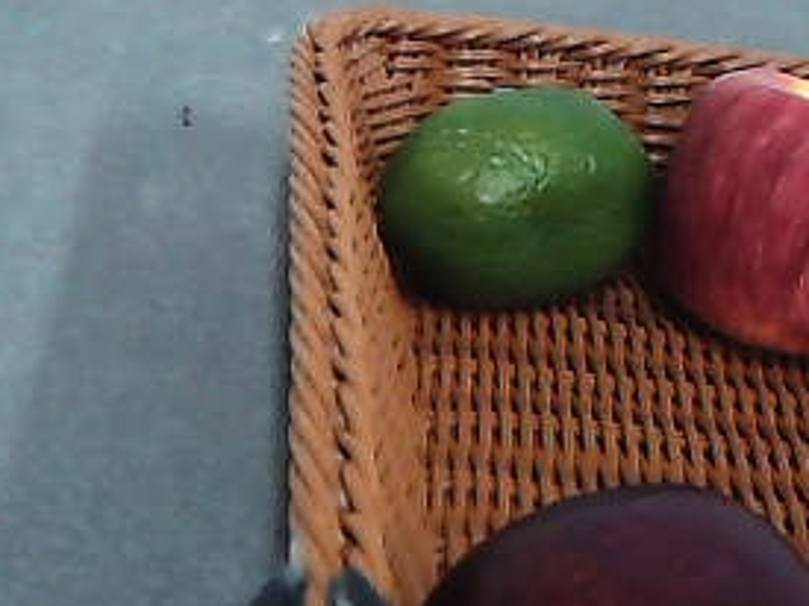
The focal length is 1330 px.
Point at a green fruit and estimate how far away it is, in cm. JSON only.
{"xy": [516, 189], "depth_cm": 33.4}
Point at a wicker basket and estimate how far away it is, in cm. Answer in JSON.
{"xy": [439, 419], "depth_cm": 32.3}
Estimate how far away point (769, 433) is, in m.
0.338
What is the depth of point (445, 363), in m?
0.343
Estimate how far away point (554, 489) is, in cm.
30.8
